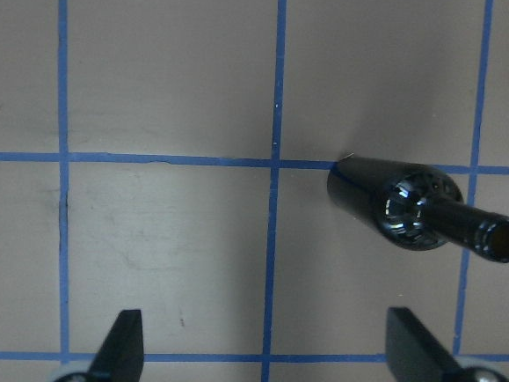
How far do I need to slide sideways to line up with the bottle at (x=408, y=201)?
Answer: right by 12.7 centimeters
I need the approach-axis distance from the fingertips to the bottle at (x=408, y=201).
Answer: approx. 16.1 centimeters
